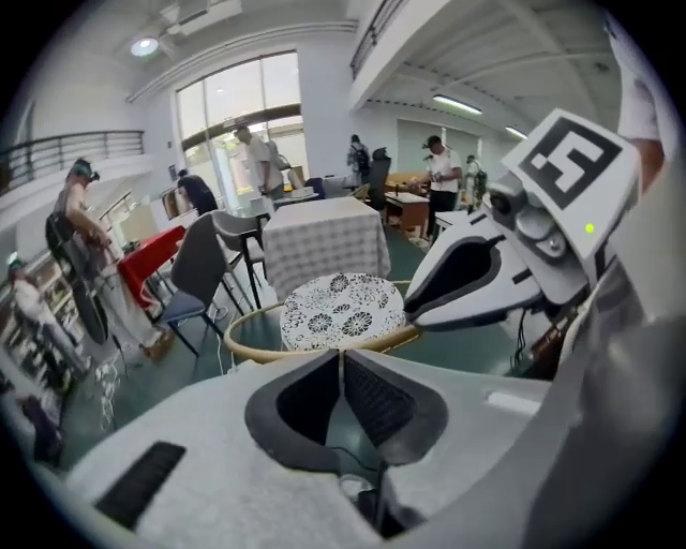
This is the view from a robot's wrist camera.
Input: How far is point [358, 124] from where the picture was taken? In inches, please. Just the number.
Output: 128.5
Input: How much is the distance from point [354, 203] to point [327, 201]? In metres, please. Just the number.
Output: 0.274
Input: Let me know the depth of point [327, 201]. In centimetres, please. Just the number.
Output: 124.9
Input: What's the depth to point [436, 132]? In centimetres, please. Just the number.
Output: 352.5
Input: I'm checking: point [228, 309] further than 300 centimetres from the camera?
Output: no
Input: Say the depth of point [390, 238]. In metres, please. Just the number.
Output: 2.156
